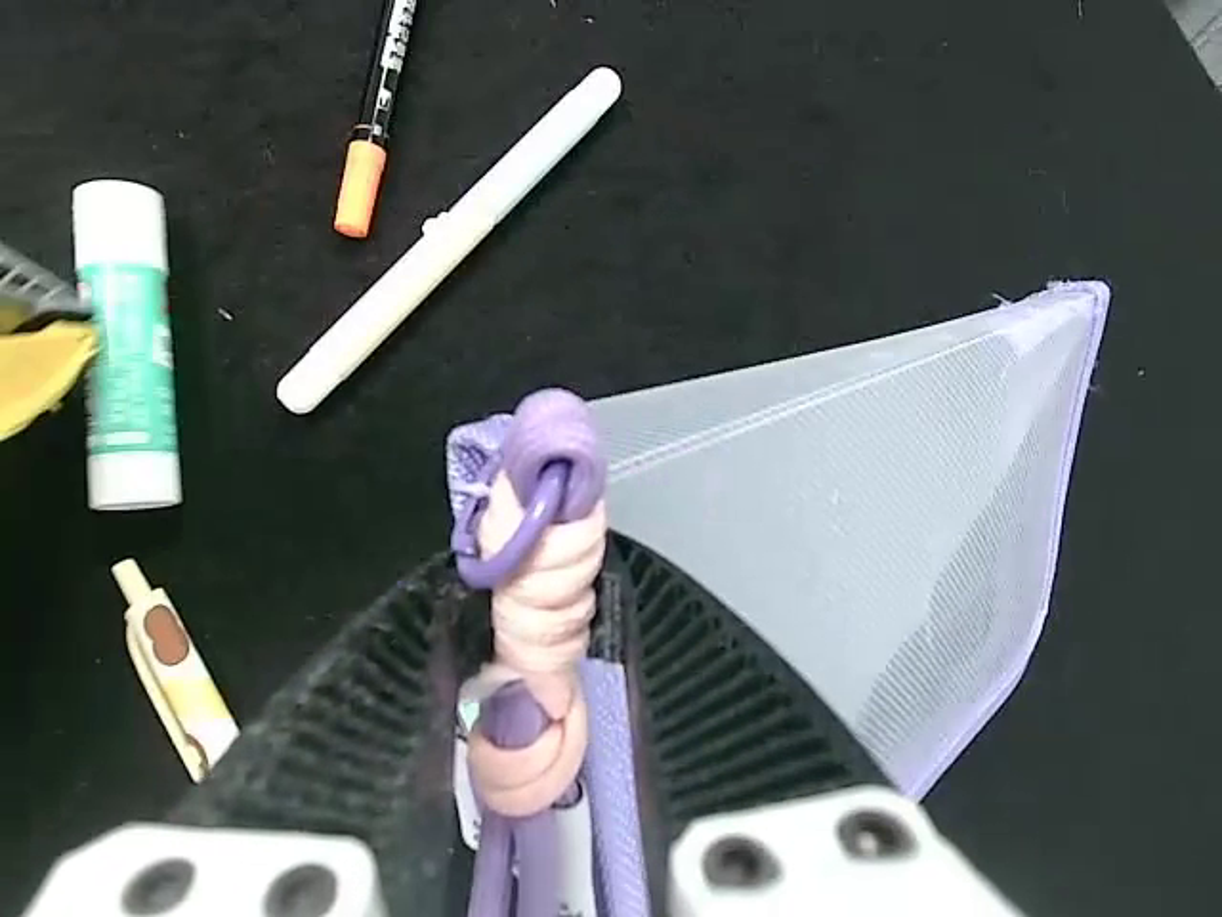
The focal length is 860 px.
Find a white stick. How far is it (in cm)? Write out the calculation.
Position in the image: (455, 230)
Edges: (284, 405), (610, 71)
Apparent span = √((610 - 284)² + (405 - 71)²) = 467 px
True span ≈ 14.7 cm
Distance from the camera = focal length · true span / apparent span = 860 · 14.7 / 467 = 27.1 cm
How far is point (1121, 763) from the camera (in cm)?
29.7
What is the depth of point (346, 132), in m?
0.262
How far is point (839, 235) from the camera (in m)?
0.300
